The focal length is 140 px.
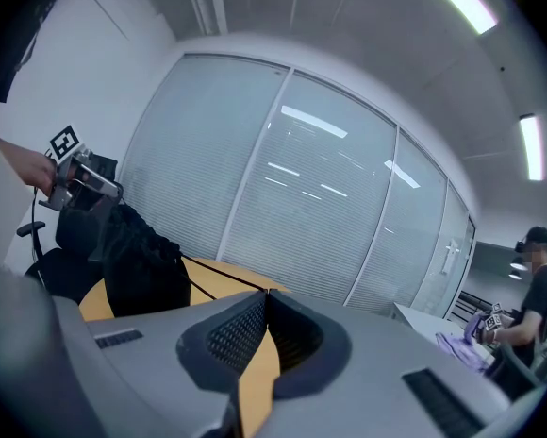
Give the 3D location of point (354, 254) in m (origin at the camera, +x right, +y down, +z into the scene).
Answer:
(0.644, 0.282, 1.036)

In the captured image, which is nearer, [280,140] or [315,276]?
[280,140]

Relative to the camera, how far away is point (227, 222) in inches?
36.81

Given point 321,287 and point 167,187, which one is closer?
point 167,187

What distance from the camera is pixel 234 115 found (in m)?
0.881

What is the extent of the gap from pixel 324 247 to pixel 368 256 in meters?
0.422

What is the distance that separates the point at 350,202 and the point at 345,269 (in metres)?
0.530

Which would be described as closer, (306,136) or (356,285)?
(306,136)

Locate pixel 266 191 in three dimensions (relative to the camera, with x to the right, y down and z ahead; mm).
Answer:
(-47, -187, 943)

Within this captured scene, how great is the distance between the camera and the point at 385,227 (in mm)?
1045

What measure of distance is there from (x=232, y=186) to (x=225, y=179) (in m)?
0.066

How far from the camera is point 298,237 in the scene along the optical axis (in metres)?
0.985

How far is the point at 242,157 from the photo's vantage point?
91.3cm

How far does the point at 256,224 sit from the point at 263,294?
2.828ft

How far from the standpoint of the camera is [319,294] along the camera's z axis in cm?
103.6

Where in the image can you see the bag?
(138, 263)

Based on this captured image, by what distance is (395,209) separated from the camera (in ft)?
3.431

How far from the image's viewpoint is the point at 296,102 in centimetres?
91.0
